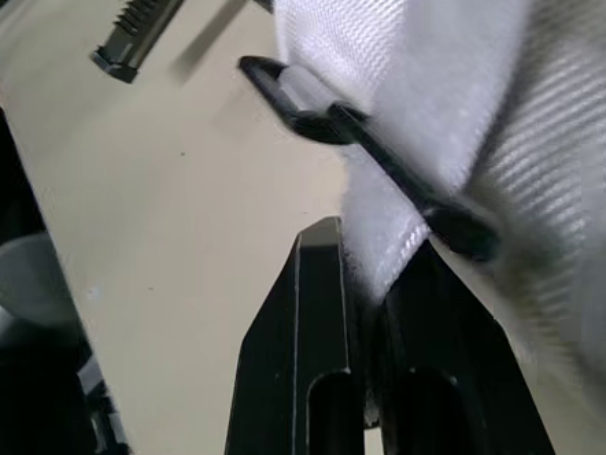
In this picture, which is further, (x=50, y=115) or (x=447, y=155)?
(x=50, y=115)

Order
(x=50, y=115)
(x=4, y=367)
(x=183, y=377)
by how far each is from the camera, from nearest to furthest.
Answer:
(x=183, y=377) → (x=50, y=115) → (x=4, y=367)

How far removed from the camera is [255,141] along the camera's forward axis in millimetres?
161

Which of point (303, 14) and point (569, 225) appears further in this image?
point (303, 14)

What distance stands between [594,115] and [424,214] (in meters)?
0.03

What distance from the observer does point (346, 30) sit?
10.2 centimetres

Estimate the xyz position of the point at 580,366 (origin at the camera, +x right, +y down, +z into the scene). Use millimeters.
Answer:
(41, 21, 79)

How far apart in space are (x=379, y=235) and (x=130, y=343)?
0.377 feet

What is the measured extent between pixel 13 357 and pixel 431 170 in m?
0.35

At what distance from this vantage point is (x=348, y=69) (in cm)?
10.1

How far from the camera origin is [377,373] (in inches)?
2.77

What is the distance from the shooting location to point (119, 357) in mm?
166

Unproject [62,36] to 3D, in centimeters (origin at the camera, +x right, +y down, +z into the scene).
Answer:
(-10.7, -8.5, 23.4)

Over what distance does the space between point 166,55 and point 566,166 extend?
0.526 feet

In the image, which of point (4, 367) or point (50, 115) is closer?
point (50, 115)

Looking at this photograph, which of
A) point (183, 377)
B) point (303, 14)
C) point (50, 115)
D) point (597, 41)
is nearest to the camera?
point (597, 41)

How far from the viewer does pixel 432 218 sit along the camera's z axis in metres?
0.07

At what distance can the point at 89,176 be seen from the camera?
19.8cm

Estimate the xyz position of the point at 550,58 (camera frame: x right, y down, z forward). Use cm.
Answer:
(3.3, -2.2, 6.8)

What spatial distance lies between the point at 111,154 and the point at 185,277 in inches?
2.50

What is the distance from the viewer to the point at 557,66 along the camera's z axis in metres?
0.07

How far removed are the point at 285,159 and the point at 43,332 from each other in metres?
0.28

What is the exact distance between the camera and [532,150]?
0.07 metres
